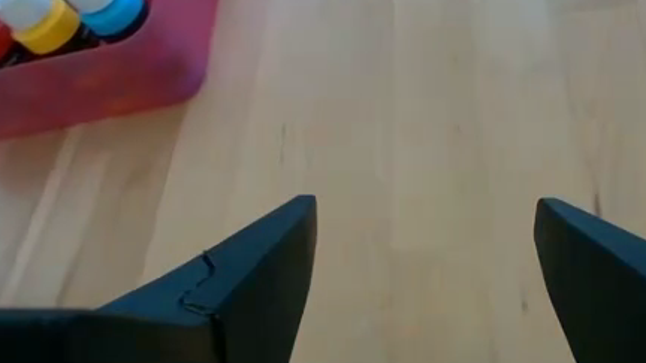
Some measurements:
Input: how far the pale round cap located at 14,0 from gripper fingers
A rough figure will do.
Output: 27 cm
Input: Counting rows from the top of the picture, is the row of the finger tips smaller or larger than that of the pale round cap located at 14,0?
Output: larger
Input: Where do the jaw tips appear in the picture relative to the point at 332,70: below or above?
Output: below
